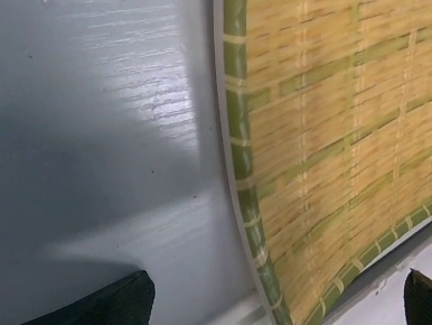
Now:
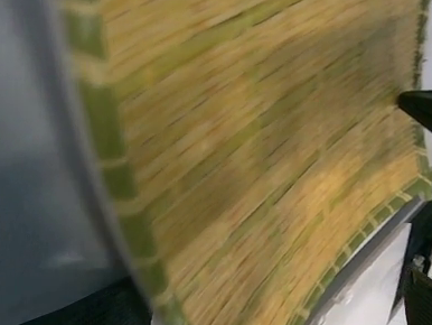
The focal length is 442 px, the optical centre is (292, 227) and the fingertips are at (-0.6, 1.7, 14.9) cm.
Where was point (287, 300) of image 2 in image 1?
[346, 245]
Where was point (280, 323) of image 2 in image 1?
[336, 264]
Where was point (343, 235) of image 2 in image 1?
[407, 205]
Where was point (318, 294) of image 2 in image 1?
[374, 254]
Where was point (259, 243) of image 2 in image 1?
[331, 177]
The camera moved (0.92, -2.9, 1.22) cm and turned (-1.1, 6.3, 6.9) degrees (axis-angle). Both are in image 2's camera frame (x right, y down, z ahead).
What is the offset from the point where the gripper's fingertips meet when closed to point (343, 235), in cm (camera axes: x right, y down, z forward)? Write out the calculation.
Match in image 1: (407, 205)
Lens distortion: small
Corrected for the turn = (407, 205) rotated by (1.1, -6.3, -6.9) degrees = (353, 187)
Disparity in y = 187 - 235 = -48 px
Pixels from centre = 187 - 227 = -40 px
Depth = (focal length * move down - pixels from centre * move ahead) / disparity = (442 * (-2.9) - (-40) * 1.22) / (-48) = (-1281.8 - (-48.8)) / (-48) = -1233 / (-48) = 25.7 cm
Right of the camera = (x - centre x) * depth / focal length = (343 - 292) * 25.7 / 442 = 3.0 cm
Down from the camera = (y - centre y) * depth / focal length = (235 - 227) * 25.7 / 442 = 0.5 cm
Offset = (right, down, depth) - fingertips = (3.0, 0.5, 25.7) - (-0.6, 1.7, 14.9) = (3.6, -1.2, 10.8) cm
Between the fingers? no
